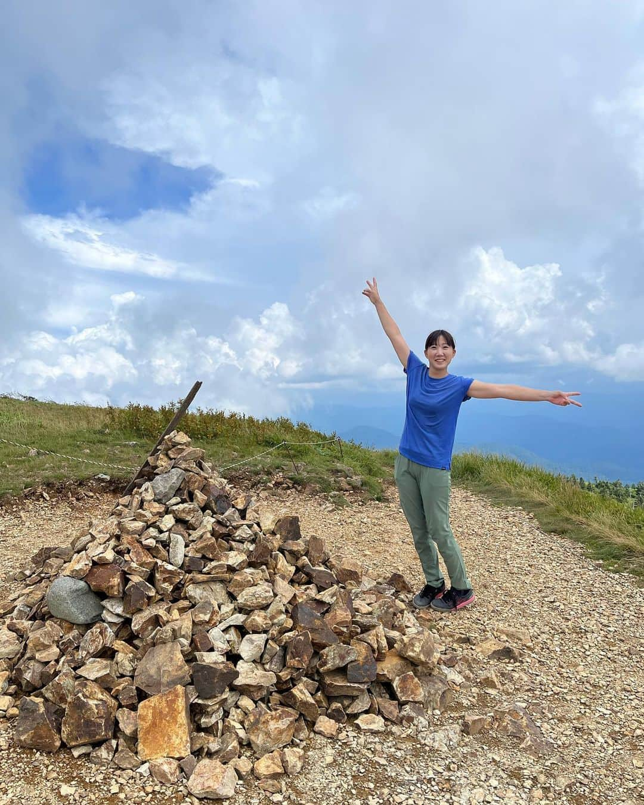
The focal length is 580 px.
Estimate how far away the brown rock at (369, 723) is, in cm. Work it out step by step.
Edges: (354, 723), (384, 723)
Physical size ≈ 24.4 cm
Size in pixels = 384 - 354 = 30 px
Depth = focal length * physical size / size in pixels = 580 * 24.4 / 30 = 471.7 cm
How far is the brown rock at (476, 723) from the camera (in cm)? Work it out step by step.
Edges: (462, 725), (491, 725)
Physical size ≈ 24.0 cm
Size in pixels = 491 - 462 = 29 px
Depth = focal length * physical size / size in pixels = 580 * 24.0 / 29 = 480.0 cm
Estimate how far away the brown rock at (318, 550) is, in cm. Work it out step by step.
Edges: (312, 535), (319, 565)
Physical size ≈ 33.1 cm
Size in pixels = sqrt((319 - 312)^2 + (565 - 535)^2) = 31 px
Depth = focal length * physical size / size in pixels = 580 * 33.1 / 31 = 619.3 cm
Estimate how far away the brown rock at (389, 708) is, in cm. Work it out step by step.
Edges: (387, 697), (387, 720)
Physical size ≈ 18.9 cm
Size in pixels = 720 - 697 = 23 px
Depth = focal length * physical size / size in pixels = 580 * 18.9 / 23 = 476.6 cm
